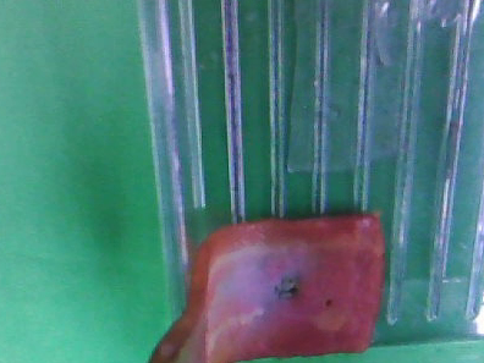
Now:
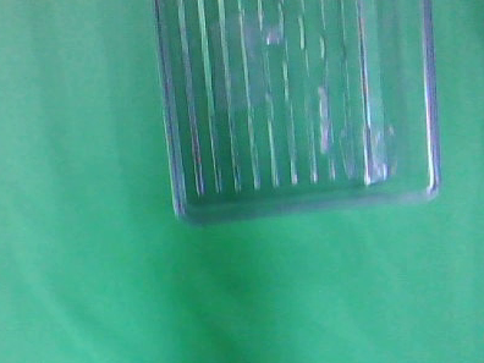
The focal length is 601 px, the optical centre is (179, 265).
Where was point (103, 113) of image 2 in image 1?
[52, 182]
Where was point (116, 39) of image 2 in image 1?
[76, 25]
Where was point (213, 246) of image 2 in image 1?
out of view
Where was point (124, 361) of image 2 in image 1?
out of view
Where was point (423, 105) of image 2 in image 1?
out of view
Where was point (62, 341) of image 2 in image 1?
out of view
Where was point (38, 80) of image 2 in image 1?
out of view
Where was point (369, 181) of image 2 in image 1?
out of view
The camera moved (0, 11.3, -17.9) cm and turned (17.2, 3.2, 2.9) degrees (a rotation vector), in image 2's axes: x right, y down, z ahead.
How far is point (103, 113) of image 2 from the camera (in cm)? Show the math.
Match in image 1: (52, 182)
Lens distortion: small
Without the rotation = (52, 182) rotated by (-17.2, -3.2, -2.9) degrees = (16, 371)
Parallax in y = 371 - 113 = 258 px
Pixels from centre = 371 - 265 = 106 px
Depth = (focal length * move down - pixels from centre * move ahead) / parallax = (601 * 11.3 - 106 * (-17.9)) / 258 = (6791.3 - (-1897.4)) / 258 = 8688.7 / 258 = 33.7 cm
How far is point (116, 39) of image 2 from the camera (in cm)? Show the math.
Match in image 1: (76, 25)
Lens distortion: small
Without the rotation = (76, 25) rotated by (-17.2, -3.2, -2.9) degrees = (42, 221)
Parallax in y = 221 - 39 = 182 px
Pixels from centre = 221 - 265 = -44 px
Depth = (focal length * move down - pixels from centre * move ahead) / parallax = (601 * 11.3 - (-44) * (-17.9)) / 182 = (6791.3 - 787.6) / 182 = 6003.7 / 182 = 33.0 cm
